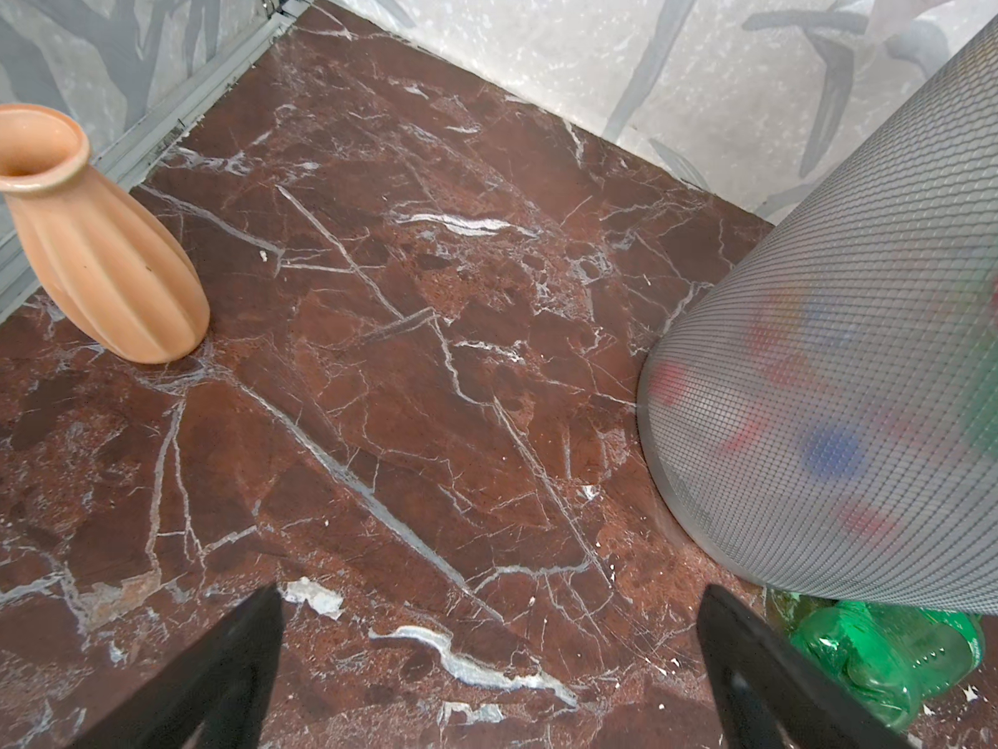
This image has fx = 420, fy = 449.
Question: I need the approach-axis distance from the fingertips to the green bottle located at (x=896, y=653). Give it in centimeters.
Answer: The green bottle located at (x=896, y=653) is 8.8 cm ahead.

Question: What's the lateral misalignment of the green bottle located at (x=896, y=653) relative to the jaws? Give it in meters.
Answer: Best guess: 0.243 m right.

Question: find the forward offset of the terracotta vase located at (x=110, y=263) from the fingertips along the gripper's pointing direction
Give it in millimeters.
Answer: Roughly 124 mm.

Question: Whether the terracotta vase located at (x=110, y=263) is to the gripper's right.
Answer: No

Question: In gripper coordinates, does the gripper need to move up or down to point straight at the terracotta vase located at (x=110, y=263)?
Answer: In the gripper's own frame, pointing straight at the terracotta vase located at (x=110, y=263) requires the gripper to move up.

